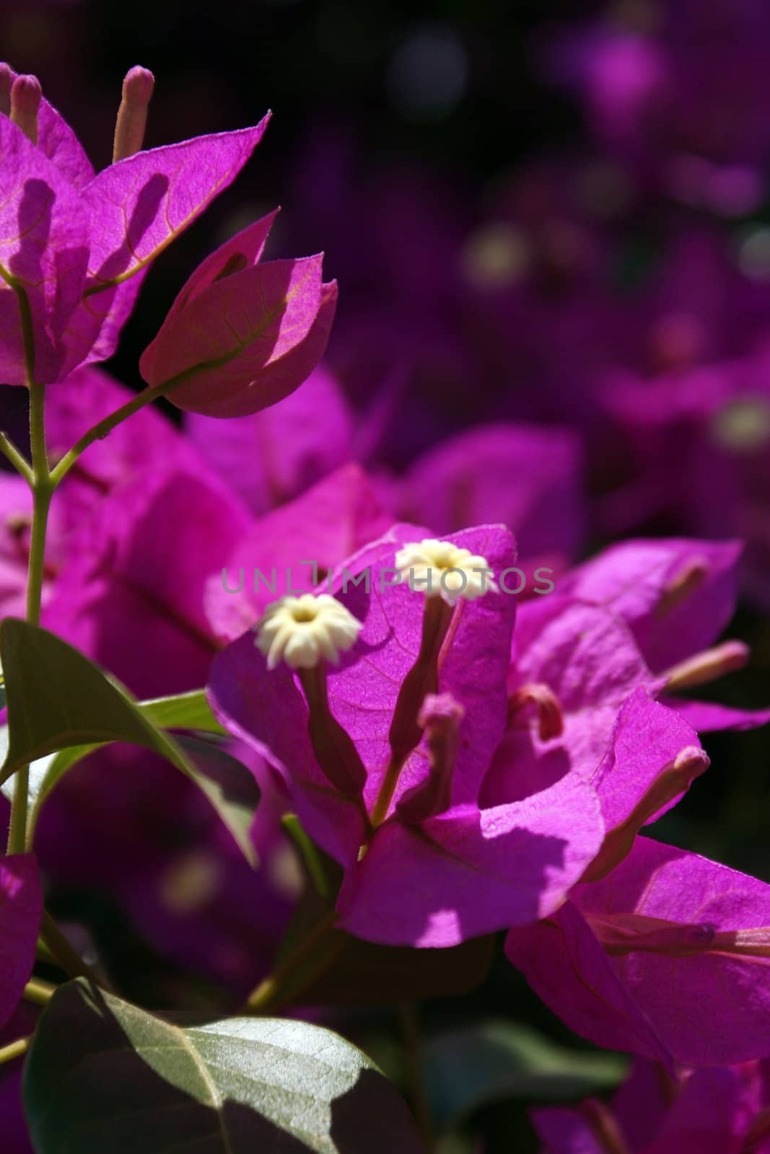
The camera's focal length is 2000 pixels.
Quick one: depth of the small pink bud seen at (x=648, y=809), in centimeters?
13.8 cm
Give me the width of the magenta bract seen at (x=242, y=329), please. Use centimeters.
1.1 cm
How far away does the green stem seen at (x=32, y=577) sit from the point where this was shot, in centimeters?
13.7 cm
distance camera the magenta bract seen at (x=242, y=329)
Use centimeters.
14.0 cm
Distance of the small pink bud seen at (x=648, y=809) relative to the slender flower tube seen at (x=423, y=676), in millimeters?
18 mm
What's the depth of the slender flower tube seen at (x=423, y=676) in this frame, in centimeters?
14.2 cm
